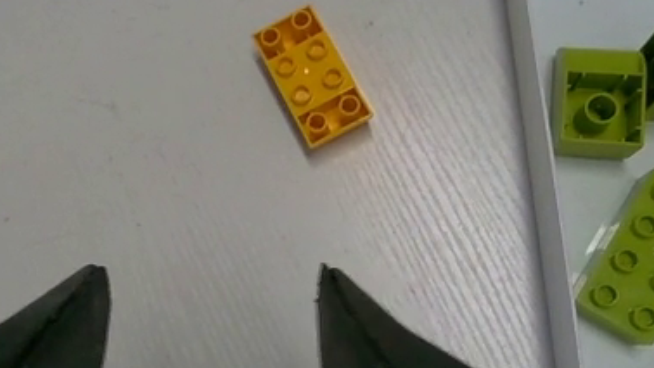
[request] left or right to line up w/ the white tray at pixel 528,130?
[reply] right
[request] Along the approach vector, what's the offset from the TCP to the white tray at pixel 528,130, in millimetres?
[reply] about 132 mm
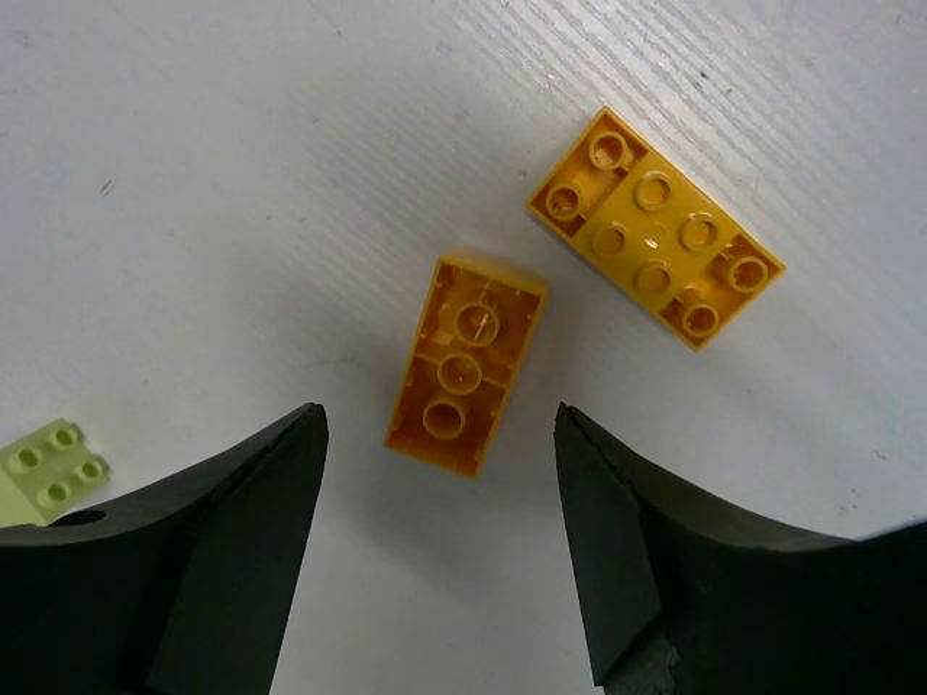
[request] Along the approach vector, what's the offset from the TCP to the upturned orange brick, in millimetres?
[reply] about 22 mm
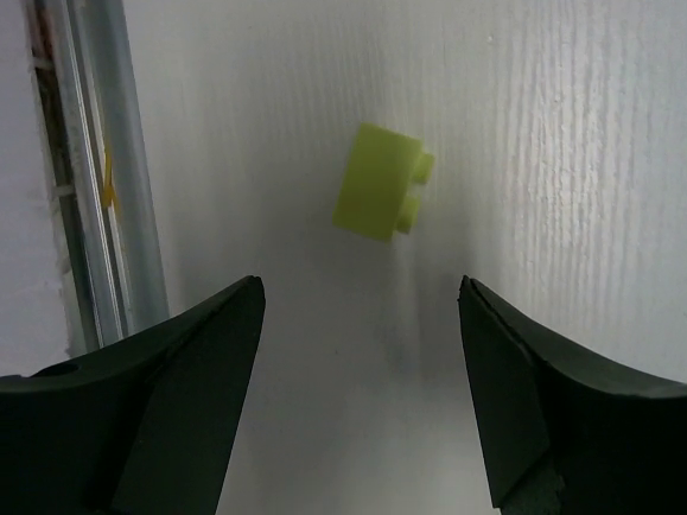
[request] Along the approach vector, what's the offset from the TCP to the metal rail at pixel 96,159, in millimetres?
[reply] about 59 mm
